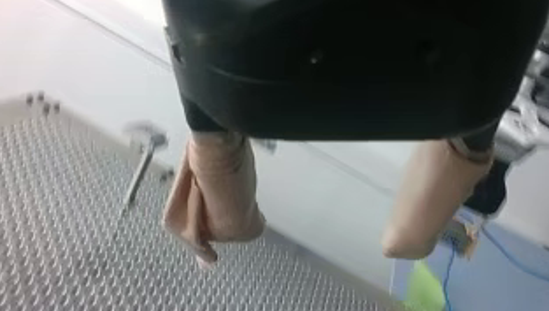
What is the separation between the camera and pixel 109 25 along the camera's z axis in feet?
4.397

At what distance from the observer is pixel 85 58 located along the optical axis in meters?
1.344

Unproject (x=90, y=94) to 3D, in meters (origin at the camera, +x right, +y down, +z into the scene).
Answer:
(-0.457, -0.151, 1.362)

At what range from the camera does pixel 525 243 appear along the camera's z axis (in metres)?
1.288

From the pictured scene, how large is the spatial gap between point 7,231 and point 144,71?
2.615 ft

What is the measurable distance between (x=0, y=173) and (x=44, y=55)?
2.559 ft

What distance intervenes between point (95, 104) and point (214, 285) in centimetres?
84.4

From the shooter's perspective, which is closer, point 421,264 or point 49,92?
point 421,264

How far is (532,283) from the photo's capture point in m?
1.139

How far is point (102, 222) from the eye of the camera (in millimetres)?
673

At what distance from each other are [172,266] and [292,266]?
0.699 ft

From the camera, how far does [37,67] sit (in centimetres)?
137.1

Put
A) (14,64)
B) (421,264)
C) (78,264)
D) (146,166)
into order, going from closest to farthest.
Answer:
(78,264) → (146,166) → (421,264) → (14,64)

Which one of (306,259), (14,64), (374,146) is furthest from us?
(14,64)

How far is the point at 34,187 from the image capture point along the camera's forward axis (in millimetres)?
672

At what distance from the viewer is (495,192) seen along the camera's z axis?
58.0 cm

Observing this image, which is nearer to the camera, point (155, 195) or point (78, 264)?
point (78, 264)

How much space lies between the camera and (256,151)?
52.23 inches

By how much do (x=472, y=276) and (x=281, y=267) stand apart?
496mm

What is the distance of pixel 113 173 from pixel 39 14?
2.405 ft

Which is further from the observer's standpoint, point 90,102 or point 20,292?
point 90,102

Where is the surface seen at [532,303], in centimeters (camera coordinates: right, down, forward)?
(53.6, 30.6, 107.3)

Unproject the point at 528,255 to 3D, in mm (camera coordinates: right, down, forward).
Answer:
(608, 239, 1242)
